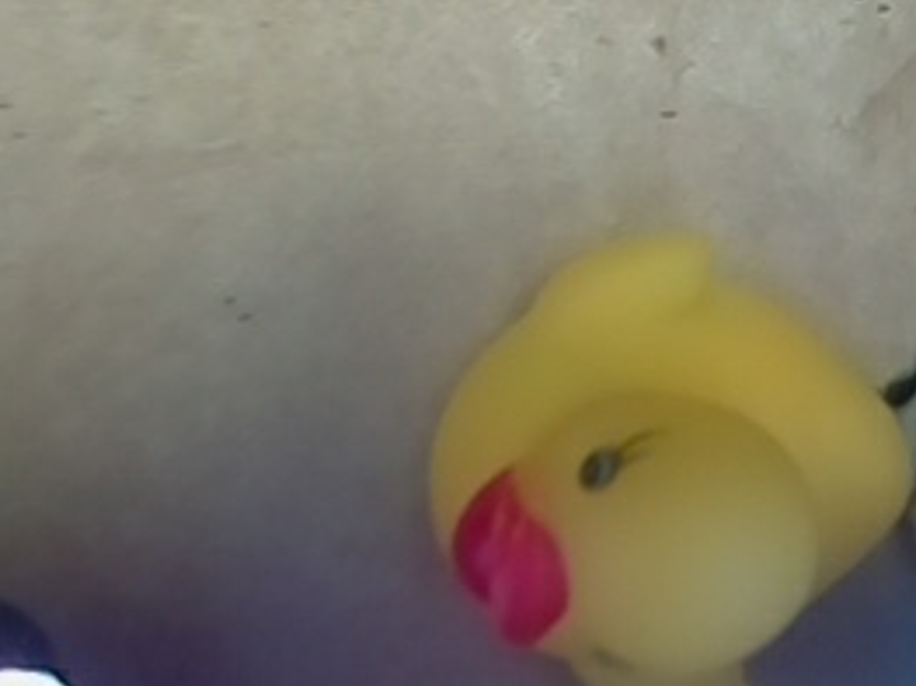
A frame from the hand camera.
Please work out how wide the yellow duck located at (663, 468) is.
roughly 2.7 centimetres
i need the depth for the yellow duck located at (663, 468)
roughly 6.8 centimetres
